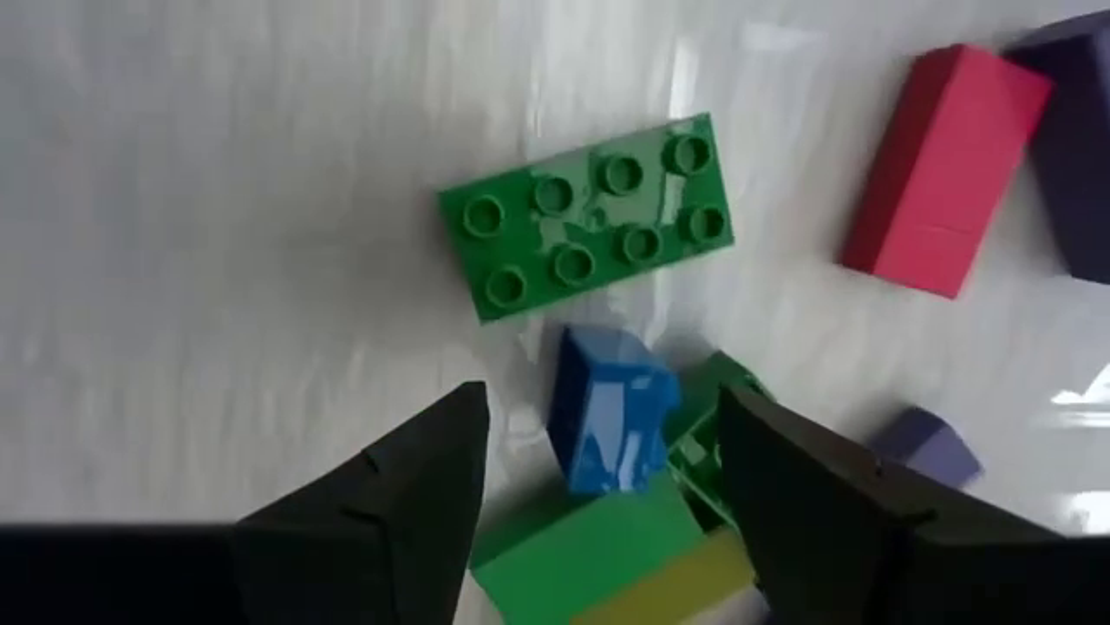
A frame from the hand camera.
> If a flashlight at the purple block at x=920, y=441 were aimed straight at the small blue block at x=614, y=398, which way across the photo would its beam point, left or right?
left
> Would a block dropped immediately to the image-right of the red block at x=973, y=98 crowd the space between the red block at x=973, y=98 and the small blue block at x=614, y=398?
no
> In top-left-origin pixel coordinates, is the y of the small blue block at x=614, y=398 minus the y of the red block at x=973, y=98 negative or positive?
positive
> To shift a digital zoom from framing the red block at x=973, y=98 to framing the green block at x=595, y=216, which horizontal direction must the view pan in the image, left or right?
left
> For a loop over y counting down from height-1 in top-left-origin pixel coordinates, which is reached first, the green block at x=595, y=216 or the red block at x=973, y=98?
the green block
